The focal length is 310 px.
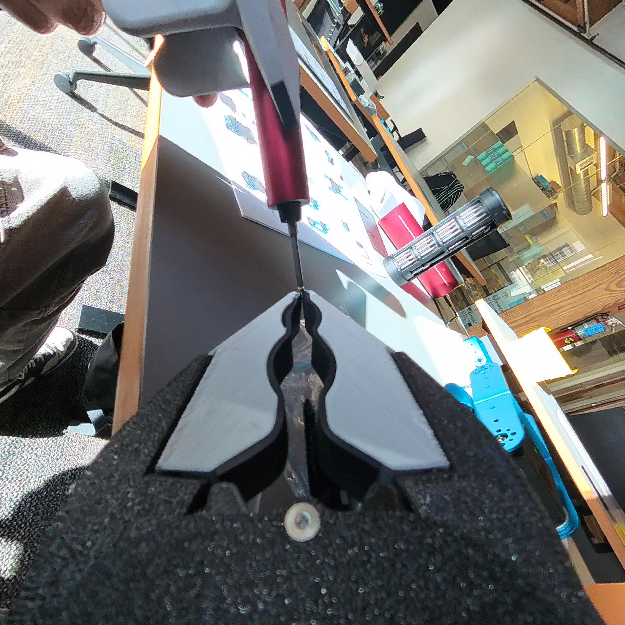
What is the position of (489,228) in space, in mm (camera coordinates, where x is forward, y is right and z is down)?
(472, 265, -125)

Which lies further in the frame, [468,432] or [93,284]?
[93,284]

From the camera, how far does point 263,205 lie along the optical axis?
0.310 meters

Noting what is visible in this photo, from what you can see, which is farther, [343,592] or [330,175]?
[330,175]

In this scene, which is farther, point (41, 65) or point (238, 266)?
point (41, 65)

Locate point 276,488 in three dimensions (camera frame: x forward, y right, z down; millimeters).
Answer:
(159, -19, 94)

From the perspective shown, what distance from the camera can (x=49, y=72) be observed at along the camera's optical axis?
121.6 centimetres

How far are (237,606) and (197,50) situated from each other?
0.204 metres

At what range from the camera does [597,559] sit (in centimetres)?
94.1

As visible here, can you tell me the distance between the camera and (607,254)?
3.529 m

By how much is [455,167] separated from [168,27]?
5.772 metres

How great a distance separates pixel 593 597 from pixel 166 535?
0.647 m

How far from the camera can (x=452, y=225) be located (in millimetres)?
466

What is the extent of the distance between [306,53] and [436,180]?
3042 millimetres

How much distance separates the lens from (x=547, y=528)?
5.3cm

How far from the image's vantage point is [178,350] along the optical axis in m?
0.159

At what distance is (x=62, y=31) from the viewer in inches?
55.03
